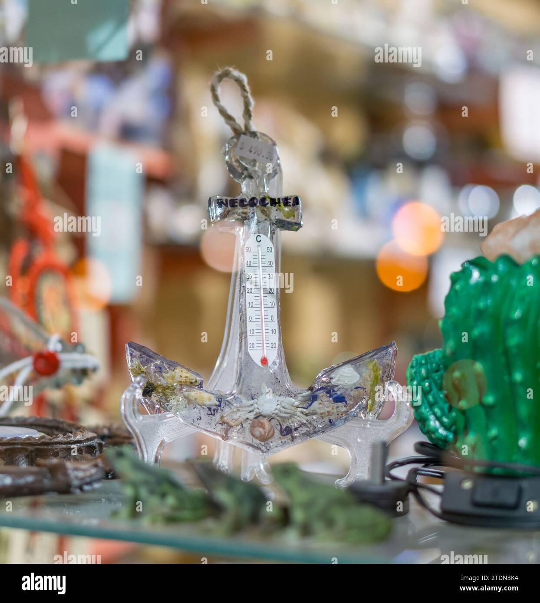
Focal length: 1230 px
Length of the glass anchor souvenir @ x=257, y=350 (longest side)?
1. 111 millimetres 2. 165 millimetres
2
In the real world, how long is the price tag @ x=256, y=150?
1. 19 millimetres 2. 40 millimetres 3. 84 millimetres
1
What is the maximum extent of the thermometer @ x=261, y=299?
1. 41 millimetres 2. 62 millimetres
2
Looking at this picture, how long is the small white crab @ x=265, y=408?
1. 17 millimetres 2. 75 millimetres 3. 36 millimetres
3
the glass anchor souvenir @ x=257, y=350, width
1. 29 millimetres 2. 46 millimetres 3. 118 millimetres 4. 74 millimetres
3
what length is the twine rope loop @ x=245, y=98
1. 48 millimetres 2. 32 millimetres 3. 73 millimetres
2
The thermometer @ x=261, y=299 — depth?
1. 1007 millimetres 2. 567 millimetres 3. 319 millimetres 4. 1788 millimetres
2
